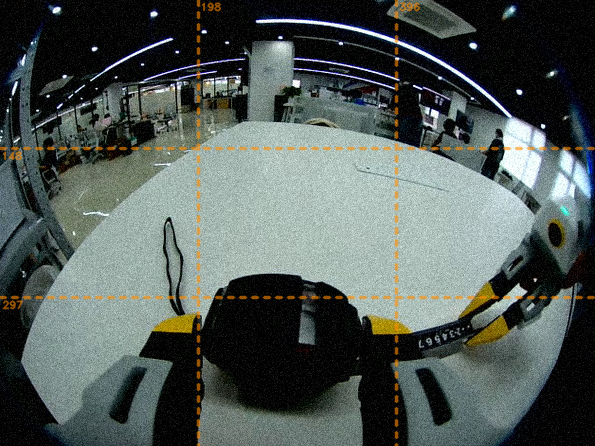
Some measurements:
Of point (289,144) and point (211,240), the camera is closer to point (211,240).
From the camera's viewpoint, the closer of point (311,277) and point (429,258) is point (311,277).
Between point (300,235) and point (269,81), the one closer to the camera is point (300,235).
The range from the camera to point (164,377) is 4.3 cm.
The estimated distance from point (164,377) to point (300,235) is 20.5 cm.
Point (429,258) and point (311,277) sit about 16.6 cm from each other.
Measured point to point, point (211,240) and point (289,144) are 44.4 cm apart.
